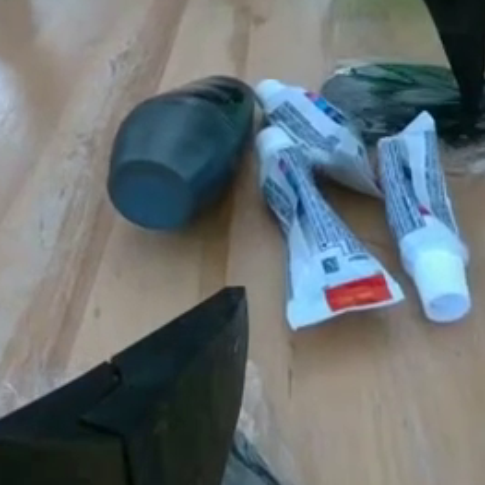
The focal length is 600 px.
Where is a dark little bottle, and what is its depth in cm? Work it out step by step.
Pixel: (181, 141)
Endpoints: (120, 125), (235, 171)
Size in the image = √((235 - 120)² + (171 - 125)²) = 124 px
True size ≈ 4.5 cm
Depth = focal length × true size / size in the image = 600 × 4.5 / 124 = 21.8 cm
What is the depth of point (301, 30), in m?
0.381
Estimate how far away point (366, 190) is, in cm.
24.1
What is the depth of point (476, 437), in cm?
16.4
